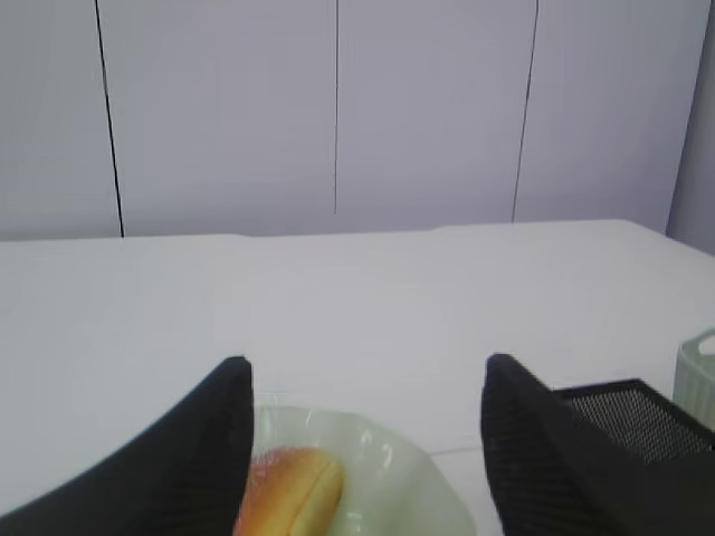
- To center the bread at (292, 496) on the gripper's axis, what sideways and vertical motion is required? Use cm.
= left: 4.3, then down: 18.0
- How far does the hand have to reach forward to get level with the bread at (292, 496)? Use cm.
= 15.1
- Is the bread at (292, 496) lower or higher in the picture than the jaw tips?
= lower
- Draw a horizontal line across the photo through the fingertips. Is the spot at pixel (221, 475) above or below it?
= below
